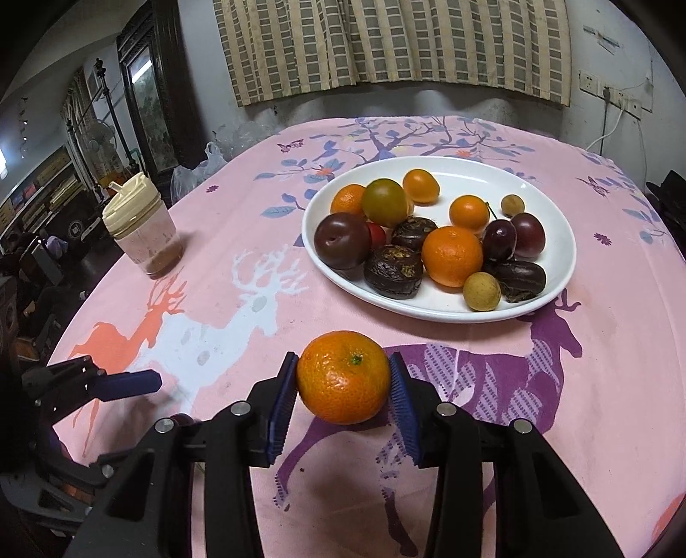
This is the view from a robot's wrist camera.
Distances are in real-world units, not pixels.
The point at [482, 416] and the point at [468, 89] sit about 1.072m from each other.
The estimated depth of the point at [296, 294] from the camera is 0.216m.
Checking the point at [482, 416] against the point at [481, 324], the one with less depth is the point at [482, 416].
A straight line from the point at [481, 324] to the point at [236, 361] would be 0.180m long.
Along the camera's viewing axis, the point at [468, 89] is 0.685m out.
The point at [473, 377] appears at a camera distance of 0.145m.
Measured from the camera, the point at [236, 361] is 0.183m away.
